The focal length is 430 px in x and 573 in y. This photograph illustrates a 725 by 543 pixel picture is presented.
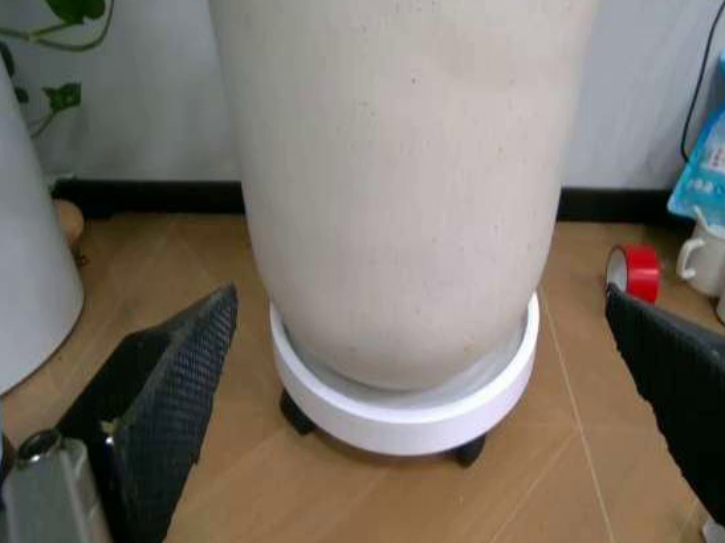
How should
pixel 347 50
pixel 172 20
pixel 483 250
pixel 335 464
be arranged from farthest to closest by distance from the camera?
pixel 172 20
pixel 335 464
pixel 483 250
pixel 347 50

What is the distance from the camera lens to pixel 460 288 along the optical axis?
0.413m

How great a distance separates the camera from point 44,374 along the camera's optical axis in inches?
28.14

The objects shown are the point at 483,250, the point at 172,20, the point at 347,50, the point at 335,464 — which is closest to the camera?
the point at 347,50

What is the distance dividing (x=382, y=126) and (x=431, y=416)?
27.2 centimetres

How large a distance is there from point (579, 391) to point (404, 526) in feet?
1.048

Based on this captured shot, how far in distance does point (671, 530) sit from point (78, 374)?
0.881 meters

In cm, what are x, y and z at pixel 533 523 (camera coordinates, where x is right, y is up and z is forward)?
(21.3, -23.5, 51.4)

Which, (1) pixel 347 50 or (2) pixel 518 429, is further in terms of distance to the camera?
(2) pixel 518 429

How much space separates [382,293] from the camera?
0.412 metres

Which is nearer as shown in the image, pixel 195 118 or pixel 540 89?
pixel 540 89

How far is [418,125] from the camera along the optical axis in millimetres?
337

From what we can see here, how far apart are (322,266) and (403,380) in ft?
0.463

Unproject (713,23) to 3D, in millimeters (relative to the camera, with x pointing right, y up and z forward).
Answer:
(639, 338, 758)

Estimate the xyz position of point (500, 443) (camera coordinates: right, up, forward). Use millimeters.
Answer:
(195, -181, 588)

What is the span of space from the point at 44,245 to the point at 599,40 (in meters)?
1.020

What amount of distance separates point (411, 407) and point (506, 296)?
0.150 m

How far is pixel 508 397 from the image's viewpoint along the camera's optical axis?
1.734ft

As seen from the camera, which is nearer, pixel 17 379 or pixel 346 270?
pixel 346 270

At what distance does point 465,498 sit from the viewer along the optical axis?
1.773 feet

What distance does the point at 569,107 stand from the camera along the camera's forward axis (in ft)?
1.292

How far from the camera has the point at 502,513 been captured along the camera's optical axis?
1.719ft

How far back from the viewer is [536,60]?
339mm
